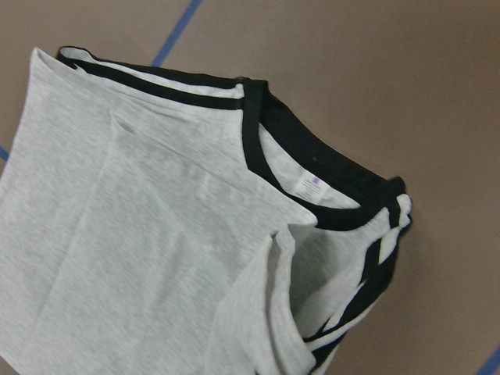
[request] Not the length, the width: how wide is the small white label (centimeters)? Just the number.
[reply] 2.4
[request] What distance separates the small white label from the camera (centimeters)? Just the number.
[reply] 31.4
